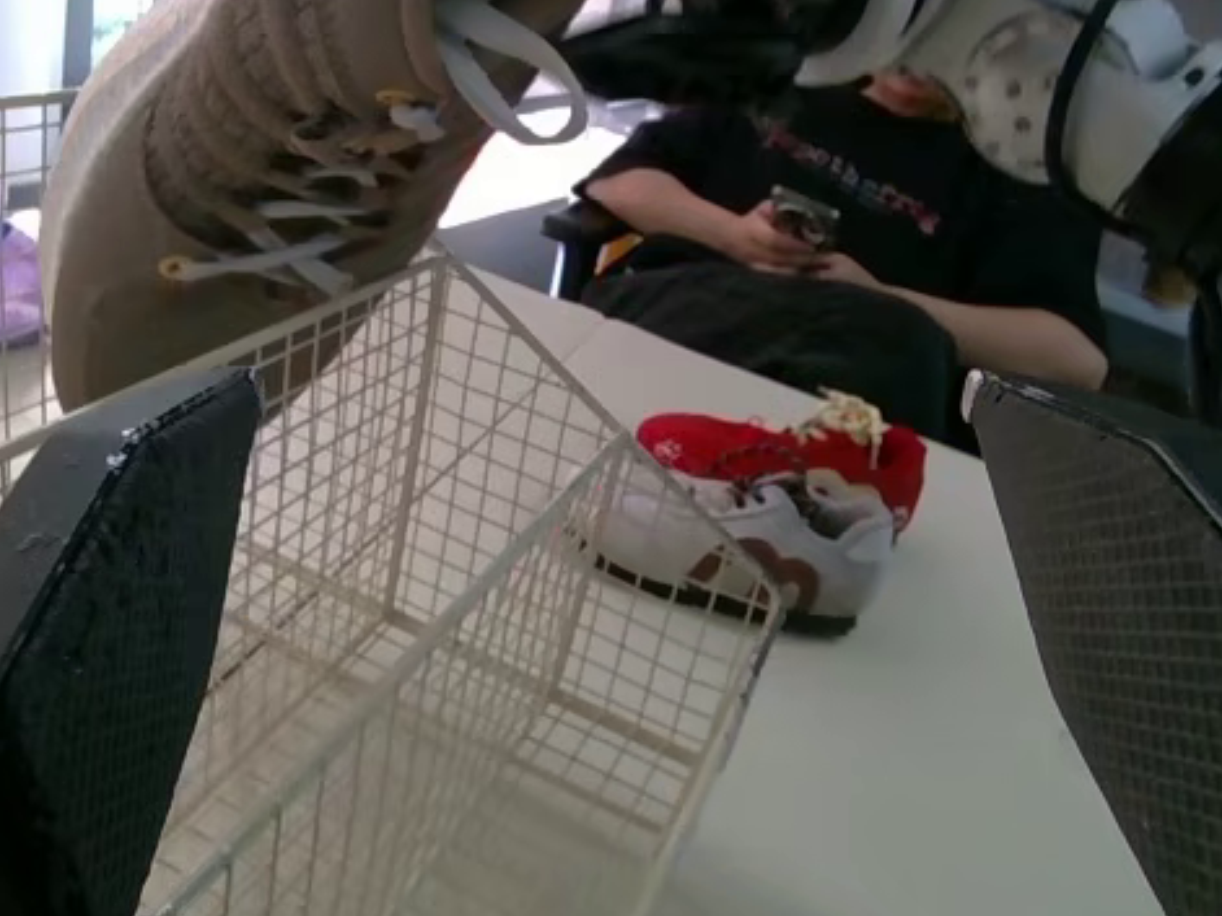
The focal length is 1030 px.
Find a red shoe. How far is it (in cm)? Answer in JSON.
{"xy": [878, 455], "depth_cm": 59.0}
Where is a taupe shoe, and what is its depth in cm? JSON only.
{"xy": [211, 219], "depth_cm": 23.5}
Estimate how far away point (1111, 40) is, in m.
0.312
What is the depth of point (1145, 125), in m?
0.313
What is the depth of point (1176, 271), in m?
0.328
